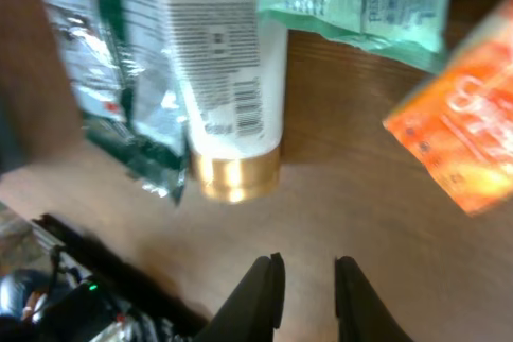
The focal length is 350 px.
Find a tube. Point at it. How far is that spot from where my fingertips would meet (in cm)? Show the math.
Where the fingertips would meet: at (299, 276), depth ≈ 9.5 cm
Tube: at (226, 46), depth ≈ 15.1 cm
Ahead = object depth - fingertip depth = 15.1 - 9.5 = 5.6 cm
Right of the fingertips ≈ -3.2 cm
Down from the fingertips ≈ -8.0 cm
Total distance = √(ahead² + right² + down²) = √(5.6² + (-3.2)² + (-8.0)²) = 10.3 cm
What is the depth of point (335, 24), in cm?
12.4
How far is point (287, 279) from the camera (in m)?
0.26
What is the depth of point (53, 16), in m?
0.24
